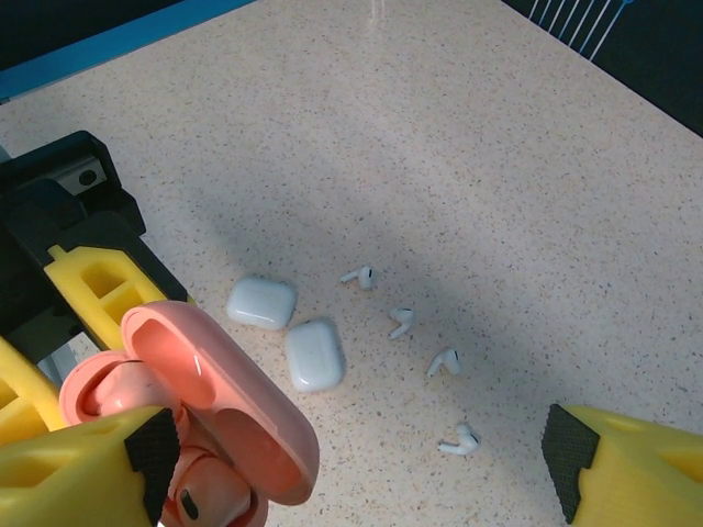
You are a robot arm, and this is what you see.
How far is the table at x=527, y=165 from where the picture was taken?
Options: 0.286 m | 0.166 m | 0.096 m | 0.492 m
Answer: 0.492 m
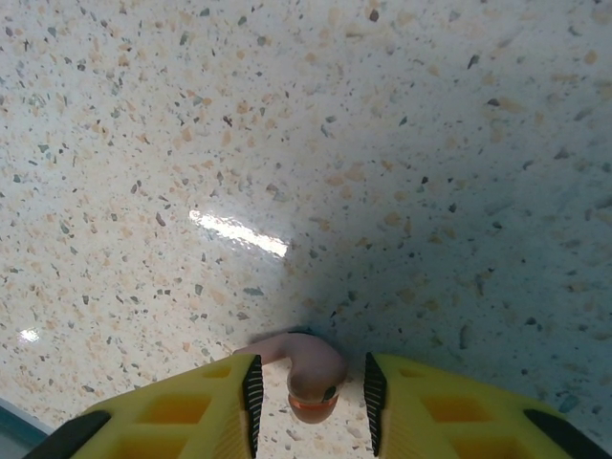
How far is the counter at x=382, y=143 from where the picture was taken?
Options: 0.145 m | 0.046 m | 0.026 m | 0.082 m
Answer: 0.082 m
